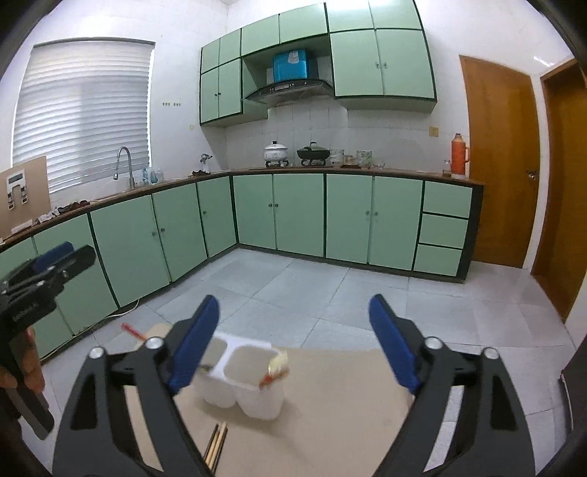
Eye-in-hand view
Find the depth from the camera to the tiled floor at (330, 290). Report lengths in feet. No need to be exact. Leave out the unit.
5
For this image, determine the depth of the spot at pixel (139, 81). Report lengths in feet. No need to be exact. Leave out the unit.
4
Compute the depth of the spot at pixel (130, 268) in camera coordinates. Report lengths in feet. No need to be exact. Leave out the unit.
4
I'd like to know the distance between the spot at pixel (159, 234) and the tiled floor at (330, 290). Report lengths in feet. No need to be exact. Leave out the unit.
4
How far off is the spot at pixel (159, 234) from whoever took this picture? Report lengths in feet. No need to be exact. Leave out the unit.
5
